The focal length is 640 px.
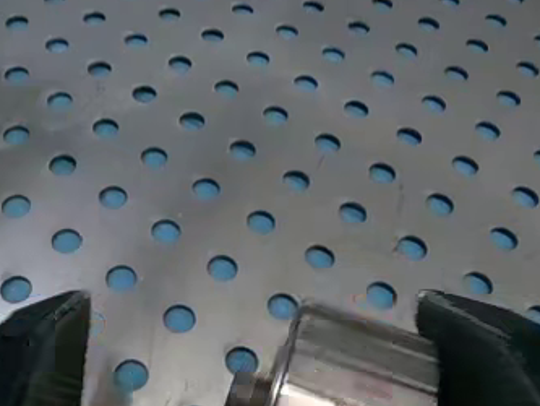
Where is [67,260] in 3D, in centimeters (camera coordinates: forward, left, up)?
(13.2, 4.3, -1.2)

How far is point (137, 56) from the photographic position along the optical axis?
0.568ft

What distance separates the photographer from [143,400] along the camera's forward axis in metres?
0.117

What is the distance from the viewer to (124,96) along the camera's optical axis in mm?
163

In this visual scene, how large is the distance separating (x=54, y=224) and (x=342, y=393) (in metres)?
0.079

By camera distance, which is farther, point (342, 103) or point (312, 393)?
point (342, 103)

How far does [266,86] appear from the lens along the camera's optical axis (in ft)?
0.570

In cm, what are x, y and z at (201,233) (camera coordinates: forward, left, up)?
(14.2, 1.5, -0.7)

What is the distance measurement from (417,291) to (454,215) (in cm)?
2.5

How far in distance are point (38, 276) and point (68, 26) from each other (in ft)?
0.265

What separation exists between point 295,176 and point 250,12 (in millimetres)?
62

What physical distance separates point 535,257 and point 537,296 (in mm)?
11

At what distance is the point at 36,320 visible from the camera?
8.6 centimetres

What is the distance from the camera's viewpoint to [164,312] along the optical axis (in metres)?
0.129

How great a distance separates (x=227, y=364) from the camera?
125 mm

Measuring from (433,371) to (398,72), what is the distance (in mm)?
112

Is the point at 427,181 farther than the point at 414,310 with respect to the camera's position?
Yes

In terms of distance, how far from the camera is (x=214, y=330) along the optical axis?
12.9 centimetres

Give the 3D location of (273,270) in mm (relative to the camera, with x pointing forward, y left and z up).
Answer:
(140, 0, -15)

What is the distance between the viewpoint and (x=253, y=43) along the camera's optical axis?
18.4 cm

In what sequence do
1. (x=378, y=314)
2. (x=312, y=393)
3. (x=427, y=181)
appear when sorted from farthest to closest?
1. (x=427, y=181)
2. (x=378, y=314)
3. (x=312, y=393)

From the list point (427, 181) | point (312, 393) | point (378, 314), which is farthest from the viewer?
point (427, 181)

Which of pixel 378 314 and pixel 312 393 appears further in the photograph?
pixel 378 314
